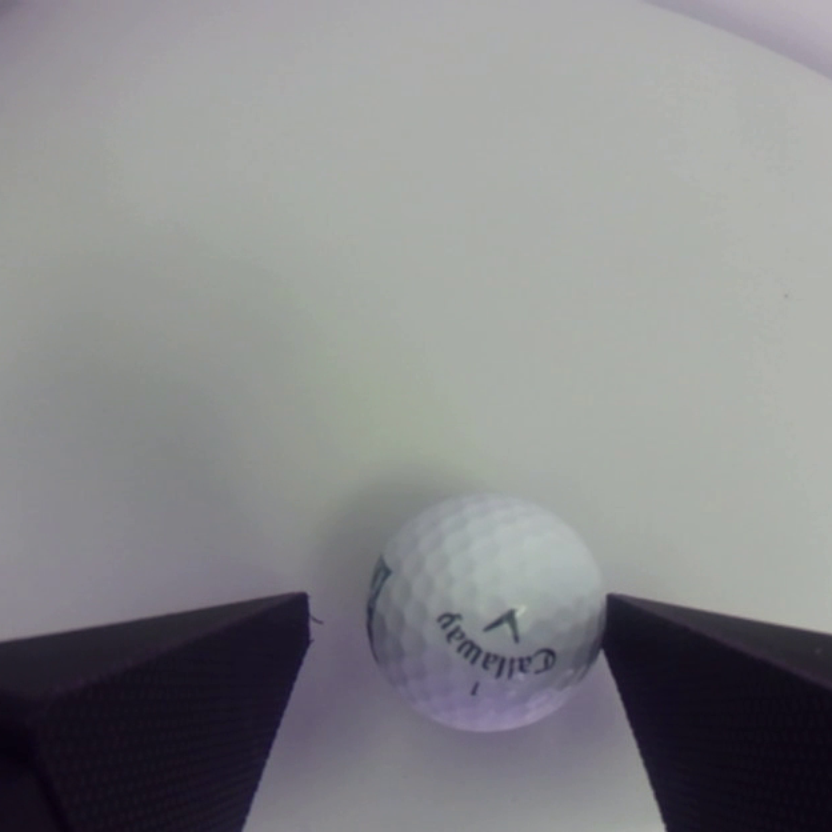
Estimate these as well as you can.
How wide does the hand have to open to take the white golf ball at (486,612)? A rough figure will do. 43 mm
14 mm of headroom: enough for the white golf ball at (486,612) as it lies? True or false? false
